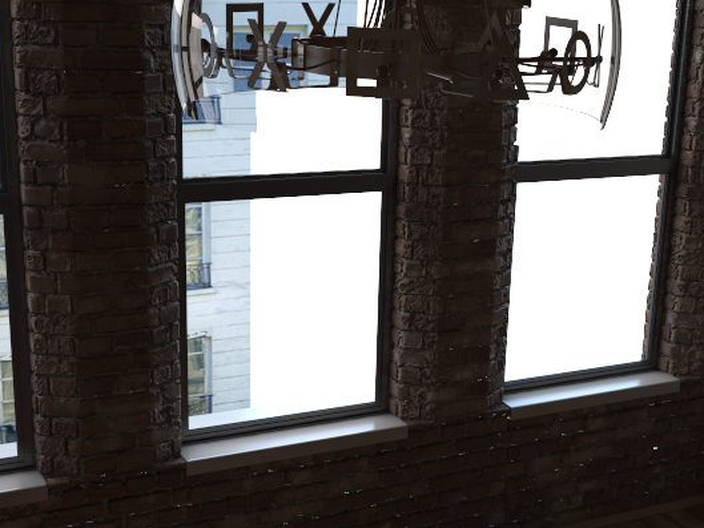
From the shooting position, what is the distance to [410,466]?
499 centimetres

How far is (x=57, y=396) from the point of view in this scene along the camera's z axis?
4327 mm

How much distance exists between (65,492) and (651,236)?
285 cm

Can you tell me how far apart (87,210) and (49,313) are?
15.5 inches

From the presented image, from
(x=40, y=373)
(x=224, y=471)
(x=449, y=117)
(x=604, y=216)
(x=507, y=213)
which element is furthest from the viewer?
(x=604, y=216)

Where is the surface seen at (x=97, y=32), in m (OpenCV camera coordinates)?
(-0.84, -0.77, 4.03)

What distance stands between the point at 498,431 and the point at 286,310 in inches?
44.7

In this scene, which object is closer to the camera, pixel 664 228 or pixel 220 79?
pixel 220 79

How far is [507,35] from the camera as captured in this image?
5.86 feet

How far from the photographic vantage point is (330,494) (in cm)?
486

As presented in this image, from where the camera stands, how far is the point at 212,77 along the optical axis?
1.91 m

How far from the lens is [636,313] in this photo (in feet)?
18.2

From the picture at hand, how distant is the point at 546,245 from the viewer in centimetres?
522

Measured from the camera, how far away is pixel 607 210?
17.4 ft

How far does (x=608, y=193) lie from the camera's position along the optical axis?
5.30m

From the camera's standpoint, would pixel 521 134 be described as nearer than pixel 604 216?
Yes

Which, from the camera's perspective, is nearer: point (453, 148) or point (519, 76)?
point (519, 76)

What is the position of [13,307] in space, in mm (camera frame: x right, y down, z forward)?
(-1201, 158, 4298)

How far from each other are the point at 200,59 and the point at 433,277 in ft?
9.79

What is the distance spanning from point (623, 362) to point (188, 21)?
405 cm

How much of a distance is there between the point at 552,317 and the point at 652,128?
0.98m

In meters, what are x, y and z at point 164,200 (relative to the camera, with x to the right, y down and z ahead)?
(-0.67, -0.23, 4.31)

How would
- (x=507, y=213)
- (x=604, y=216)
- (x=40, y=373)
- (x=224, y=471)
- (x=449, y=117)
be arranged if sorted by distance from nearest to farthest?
1. (x=449, y=117)
2. (x=40, y=373)
3. (x=224, y=471)
4. (x=507, y=213)
5. (x=604, y=216)
